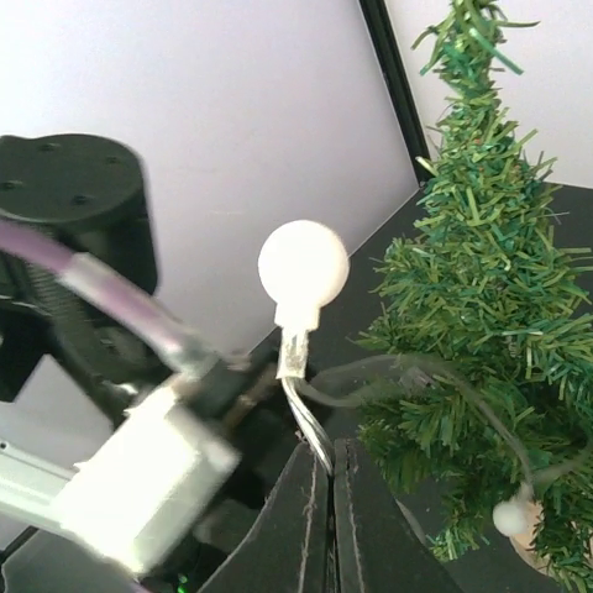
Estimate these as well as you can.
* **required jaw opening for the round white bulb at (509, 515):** 0.6 in
